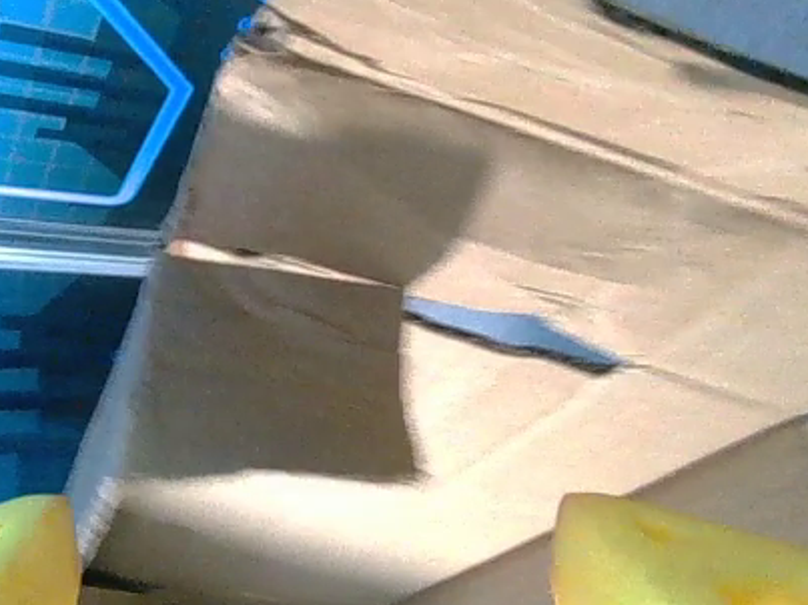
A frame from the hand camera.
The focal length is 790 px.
Q: lateral offset of the box at column 514, row 247 from the end effector's fingertips. Give it in metres. Roughly is fine. -> Right: 0.04 m
Camera distance of the box at column 514, row 247? Give it in metres. Roughly is fine. -> 0.14 m
Up or down from the gripper's aim in the wrist cam: how far to the box at column 514, row 247? Give it in metres. Roughly is fine. -> Up: 0.01 m
